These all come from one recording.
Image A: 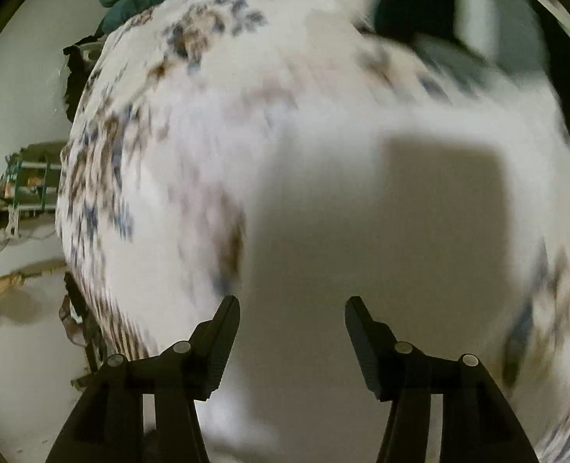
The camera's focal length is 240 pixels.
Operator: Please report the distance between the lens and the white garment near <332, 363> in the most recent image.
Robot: I'd say 0.144m.
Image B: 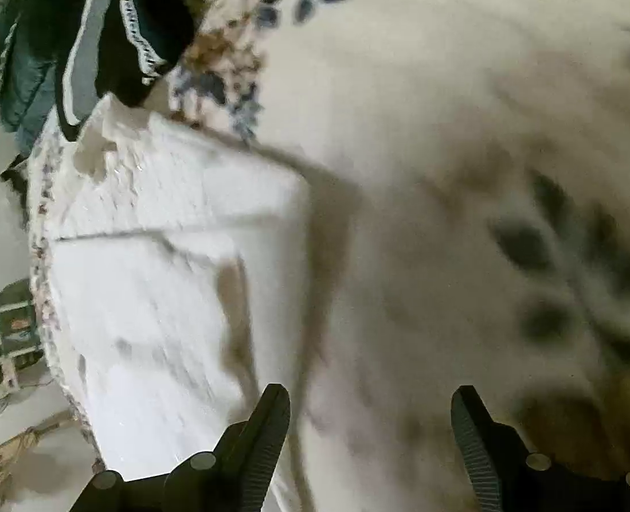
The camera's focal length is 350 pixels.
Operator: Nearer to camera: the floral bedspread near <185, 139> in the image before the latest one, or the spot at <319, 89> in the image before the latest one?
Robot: It's the spot at <319, 89> in the image before the latest one.
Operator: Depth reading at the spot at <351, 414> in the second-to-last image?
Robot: Estimated at 0.139m.
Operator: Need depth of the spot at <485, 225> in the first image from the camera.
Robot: 0.109m or so.
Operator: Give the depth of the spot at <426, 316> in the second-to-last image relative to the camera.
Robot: It's about 0.123m away.
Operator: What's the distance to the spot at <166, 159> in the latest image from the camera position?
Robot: 0.275m or so.
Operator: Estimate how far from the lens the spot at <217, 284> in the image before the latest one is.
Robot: About 0.174m.
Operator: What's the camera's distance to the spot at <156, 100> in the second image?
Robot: 0.308m.
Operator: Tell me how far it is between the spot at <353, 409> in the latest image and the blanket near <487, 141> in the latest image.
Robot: Approximately 0.166m.
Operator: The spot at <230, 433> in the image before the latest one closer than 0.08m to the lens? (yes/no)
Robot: no
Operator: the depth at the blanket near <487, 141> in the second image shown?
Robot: The depth is 0.147m.
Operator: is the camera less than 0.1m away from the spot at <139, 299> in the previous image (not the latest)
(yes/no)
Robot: no
